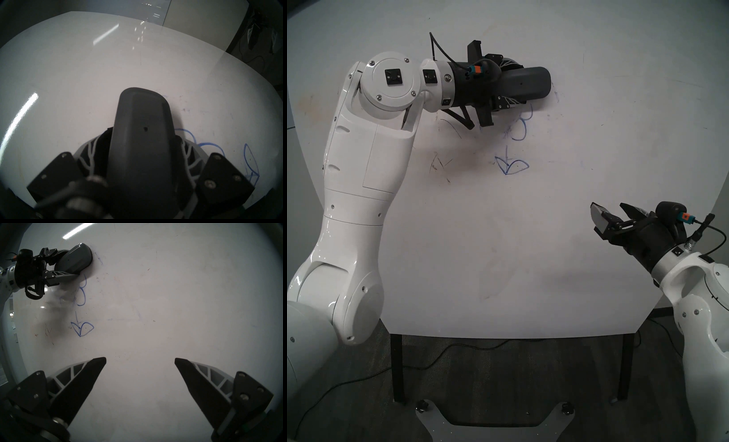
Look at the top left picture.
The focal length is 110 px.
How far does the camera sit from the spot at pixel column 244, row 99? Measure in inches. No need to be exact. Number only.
9
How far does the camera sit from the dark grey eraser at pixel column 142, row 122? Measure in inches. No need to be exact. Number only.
4
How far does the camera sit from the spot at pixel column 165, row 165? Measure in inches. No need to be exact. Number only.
3
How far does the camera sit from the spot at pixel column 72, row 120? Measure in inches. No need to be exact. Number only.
4
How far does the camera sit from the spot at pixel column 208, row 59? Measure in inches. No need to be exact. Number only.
13
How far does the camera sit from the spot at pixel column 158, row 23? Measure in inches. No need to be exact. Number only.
58
